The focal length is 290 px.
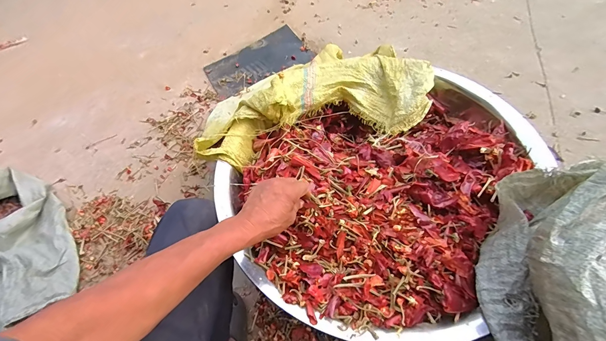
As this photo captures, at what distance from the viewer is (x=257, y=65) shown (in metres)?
1.471

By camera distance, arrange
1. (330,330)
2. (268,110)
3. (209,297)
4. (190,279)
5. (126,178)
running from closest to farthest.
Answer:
1. (190,279)
2. (330,330)
3. (209,297)
4. (268,110)
5. (126,178)

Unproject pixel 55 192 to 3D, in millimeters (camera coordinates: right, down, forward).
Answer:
(-888, 78, 1023)

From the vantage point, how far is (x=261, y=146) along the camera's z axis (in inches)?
27.07

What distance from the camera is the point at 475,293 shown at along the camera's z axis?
0.430 m

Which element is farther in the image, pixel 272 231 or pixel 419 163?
pixel 419 163

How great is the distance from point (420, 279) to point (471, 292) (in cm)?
8.0

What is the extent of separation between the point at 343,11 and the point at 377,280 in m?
1.721

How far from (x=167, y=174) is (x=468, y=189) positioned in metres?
0.987

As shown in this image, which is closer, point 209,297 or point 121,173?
point 209,297

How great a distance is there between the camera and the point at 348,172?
1.845 feet

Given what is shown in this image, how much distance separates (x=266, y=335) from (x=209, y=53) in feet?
4.626

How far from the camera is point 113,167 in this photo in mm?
1092

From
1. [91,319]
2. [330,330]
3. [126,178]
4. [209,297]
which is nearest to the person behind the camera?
[91,319]

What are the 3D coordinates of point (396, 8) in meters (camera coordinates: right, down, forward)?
(0.554, -0.961, 1.694)

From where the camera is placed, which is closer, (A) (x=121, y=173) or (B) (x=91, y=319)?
(B) (x=91, y=319)

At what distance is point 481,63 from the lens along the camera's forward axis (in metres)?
1.324

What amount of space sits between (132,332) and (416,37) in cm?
166.1

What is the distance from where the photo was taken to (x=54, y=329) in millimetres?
257

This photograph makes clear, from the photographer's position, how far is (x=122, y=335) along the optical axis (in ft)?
0.983

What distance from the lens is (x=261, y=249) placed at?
0.496 metres

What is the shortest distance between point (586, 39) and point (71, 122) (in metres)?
2.428

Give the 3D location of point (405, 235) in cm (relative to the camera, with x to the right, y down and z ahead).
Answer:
(16.1, 10.2, 44.9)
